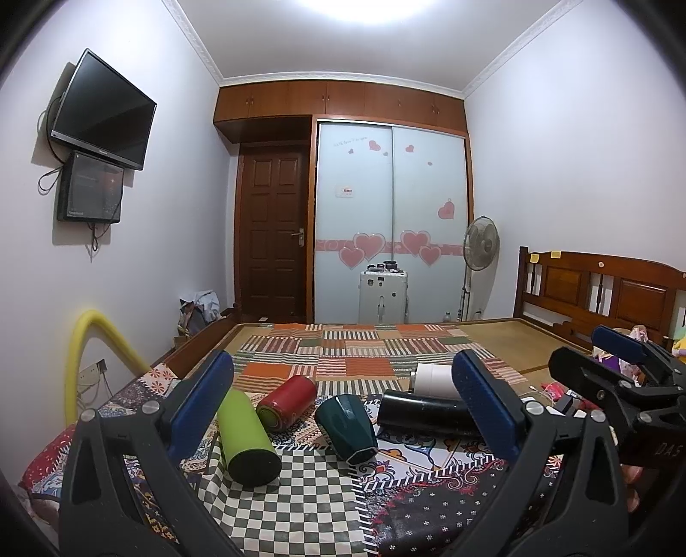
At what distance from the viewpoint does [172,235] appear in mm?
1637

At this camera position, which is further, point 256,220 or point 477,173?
point 256,220

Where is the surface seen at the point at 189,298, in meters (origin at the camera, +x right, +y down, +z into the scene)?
(-1.243, 0.179, 1.872)

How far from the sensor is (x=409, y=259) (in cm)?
235.4

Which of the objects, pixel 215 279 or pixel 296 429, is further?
pixel 215 279

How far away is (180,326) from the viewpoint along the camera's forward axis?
171.8 cm

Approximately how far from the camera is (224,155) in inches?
99.19

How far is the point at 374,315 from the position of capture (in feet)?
6.601

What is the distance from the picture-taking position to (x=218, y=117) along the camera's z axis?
2037 millimetres

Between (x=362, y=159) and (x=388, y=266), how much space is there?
1.014 m

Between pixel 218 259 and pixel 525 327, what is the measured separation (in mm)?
2848

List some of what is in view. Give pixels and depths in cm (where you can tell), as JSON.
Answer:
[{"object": "red cup", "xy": [287, 402], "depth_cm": 36.1}, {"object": "black flask", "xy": [423, 413], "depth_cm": 32.7}, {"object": "dark green faceted cup", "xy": [347, 421], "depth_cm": 30.2}, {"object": "white cup", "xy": [433, 381], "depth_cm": 38.6}, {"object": "table", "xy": [299, 506]}, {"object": "patchwork mat", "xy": [364, 347], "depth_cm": 120.6}]

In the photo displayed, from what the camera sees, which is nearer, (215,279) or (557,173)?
(557,173)

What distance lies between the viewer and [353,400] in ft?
1.109

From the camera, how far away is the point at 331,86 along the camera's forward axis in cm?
207.4

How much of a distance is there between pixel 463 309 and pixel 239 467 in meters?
2.336

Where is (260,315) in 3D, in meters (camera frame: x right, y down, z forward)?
(-0.971, 0.452, 2.946)

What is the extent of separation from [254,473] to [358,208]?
223.7 centimetres
